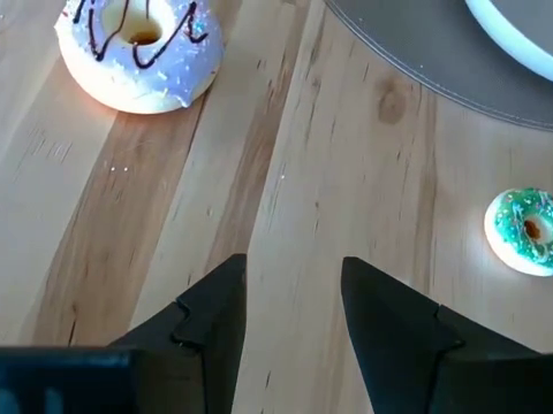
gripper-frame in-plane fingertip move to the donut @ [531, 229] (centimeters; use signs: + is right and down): (+14.1, +2.7)
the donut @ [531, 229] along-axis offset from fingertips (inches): 4.0
